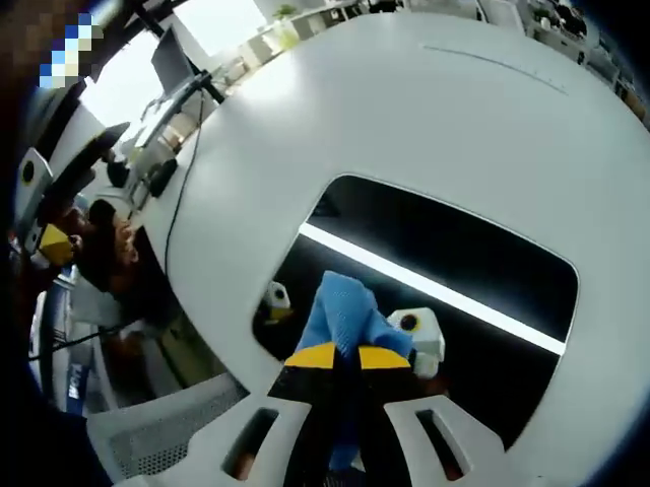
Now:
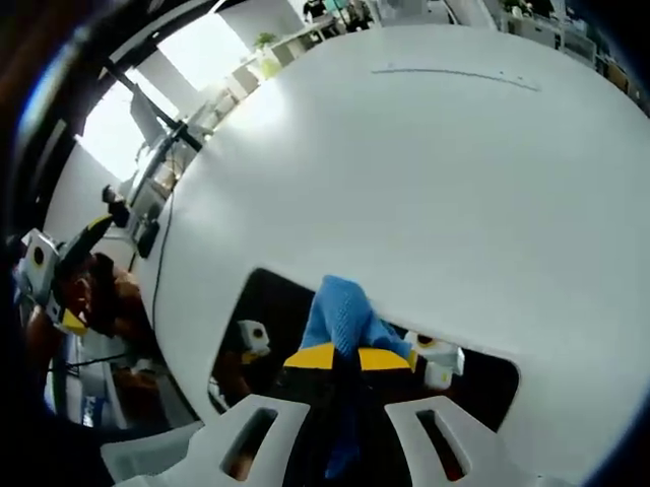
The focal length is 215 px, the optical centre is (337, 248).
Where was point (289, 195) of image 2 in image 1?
[366, 127]
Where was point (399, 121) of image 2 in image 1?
[461, 91]
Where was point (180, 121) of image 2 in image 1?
[204, 70]
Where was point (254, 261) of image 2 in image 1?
[329, 179]
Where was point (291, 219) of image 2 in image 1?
[373, 146]
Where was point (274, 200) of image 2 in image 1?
[348, 130]
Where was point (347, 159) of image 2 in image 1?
[422, 109]
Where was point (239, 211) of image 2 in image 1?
[300, 139]
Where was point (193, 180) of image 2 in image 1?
[224, 121]
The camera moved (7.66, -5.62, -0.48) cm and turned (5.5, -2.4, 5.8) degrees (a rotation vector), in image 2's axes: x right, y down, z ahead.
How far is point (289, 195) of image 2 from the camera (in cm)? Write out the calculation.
Same point in image 1: (366, 127)
Lens distortion: too large to triangulate
Depth by eye ≈ 21.6 cm
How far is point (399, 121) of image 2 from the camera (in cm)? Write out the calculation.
Same point in image 1: (461, 91)
Lens distortion: too large to triangulate
Depth by eye ≈ 20.2 cm
